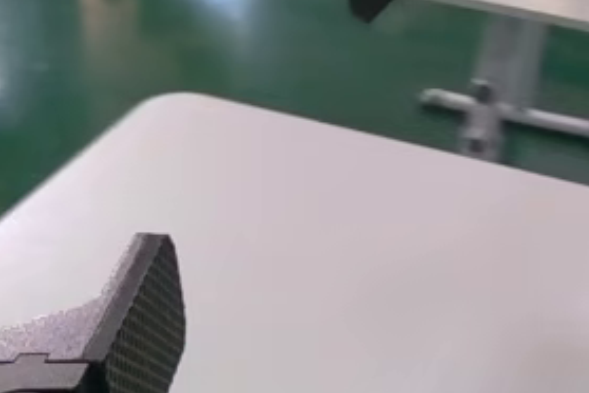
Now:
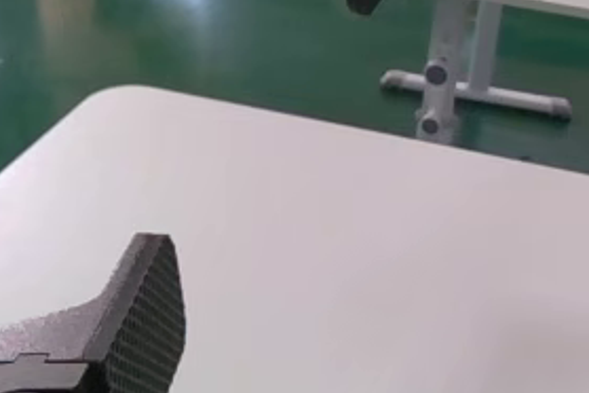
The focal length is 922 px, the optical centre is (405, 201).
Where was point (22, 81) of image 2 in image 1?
[63, 86]
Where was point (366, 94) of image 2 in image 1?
[406, 110]
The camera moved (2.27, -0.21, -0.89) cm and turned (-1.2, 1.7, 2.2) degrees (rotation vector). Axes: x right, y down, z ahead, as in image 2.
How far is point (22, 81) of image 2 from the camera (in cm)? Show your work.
Same point in image 1: (63, 86)
Lens distortion: small
With the camera's turn undone = (63, 86) rotated by (1.2, -1.7, -2.2) degrees = (26, 79)
Shift in x = 26 − 22 = 4 px, too small to triangulate
Depth by eye ≈ 260.7 cm
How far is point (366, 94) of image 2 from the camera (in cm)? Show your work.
Same point in image 1: (406, 110)
Lens distortion: small
With the camera's turn undone = (406, 110) rotated by (1.2, -1.7, -2.2) degrees = (375, 91)
Shift in x = 375 − 366 = 9 px, too small to triangulate
Depth by eye ≈ 270.8 cm
